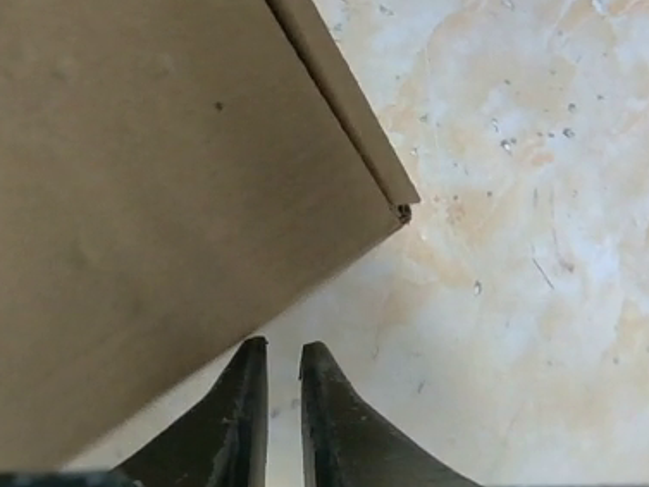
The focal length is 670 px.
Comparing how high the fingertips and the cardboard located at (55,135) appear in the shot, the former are lower.
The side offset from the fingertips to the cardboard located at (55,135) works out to 4 centimetres left.
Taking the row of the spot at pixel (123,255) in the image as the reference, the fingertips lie below it.
